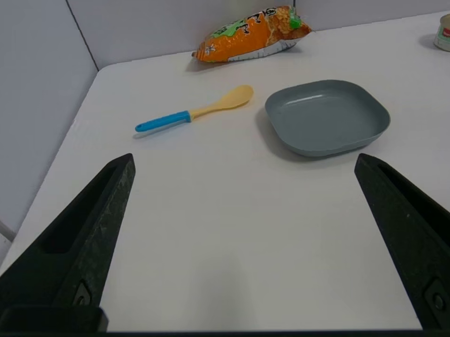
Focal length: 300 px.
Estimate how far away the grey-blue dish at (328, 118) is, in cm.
36.1
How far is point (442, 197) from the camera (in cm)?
28.7
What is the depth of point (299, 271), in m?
0.256
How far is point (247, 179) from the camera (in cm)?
33.9
